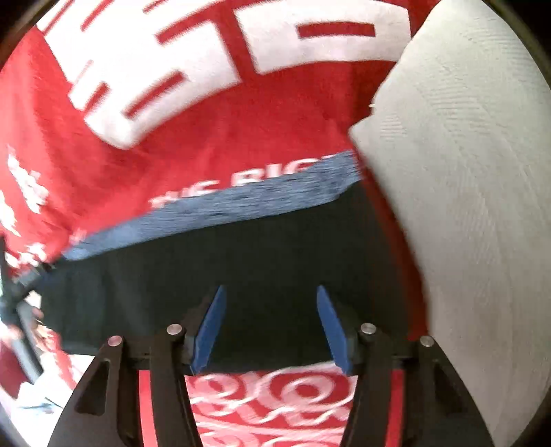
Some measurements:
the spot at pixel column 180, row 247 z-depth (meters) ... 0.214
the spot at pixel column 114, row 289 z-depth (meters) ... 0.231
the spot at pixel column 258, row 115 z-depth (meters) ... 0.202
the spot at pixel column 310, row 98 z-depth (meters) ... 0.186
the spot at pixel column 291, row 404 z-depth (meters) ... 0.147
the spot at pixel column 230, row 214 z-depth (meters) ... 0.208
